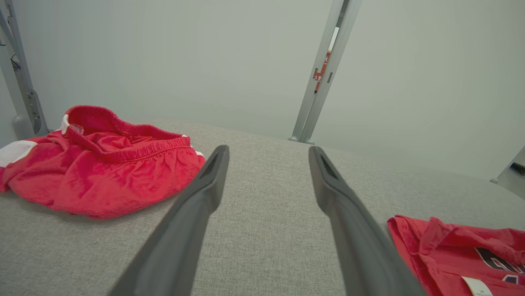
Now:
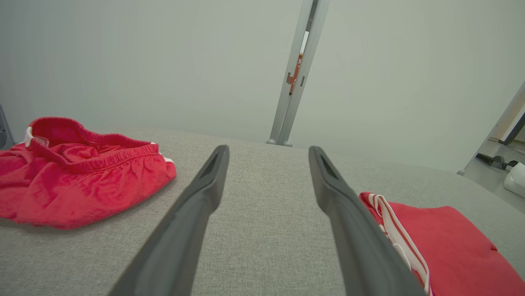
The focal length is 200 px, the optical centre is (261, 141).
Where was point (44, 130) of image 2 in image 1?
[79, 119]
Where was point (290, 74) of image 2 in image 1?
[317, 69]
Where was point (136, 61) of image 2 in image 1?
[164, 53]
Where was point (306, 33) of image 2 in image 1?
[336, 28]
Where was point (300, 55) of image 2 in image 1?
[328, 52]
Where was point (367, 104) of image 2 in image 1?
[398, 104]
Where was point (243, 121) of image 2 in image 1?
[265, 117]
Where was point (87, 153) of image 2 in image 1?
[121, 142]
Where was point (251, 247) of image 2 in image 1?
[285, 249]
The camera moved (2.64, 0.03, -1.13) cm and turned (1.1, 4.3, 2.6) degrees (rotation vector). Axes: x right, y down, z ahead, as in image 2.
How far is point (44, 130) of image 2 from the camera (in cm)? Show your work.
Match in image 1: (79, 119)
Lens distortion: too large to triangulate
Estimated depth: about 26.7 cm
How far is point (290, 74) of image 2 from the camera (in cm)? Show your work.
Match in image 1: (317, 69)
Lens distortion: small
Without the rotation = (317, 69) rotated by (-1.1, -4.3, -2.6) degrees = (298, 72)
Parallax in x = 298 - 290 = 8 px, too small to triangulate
Estimated depth: about 68.4 cm
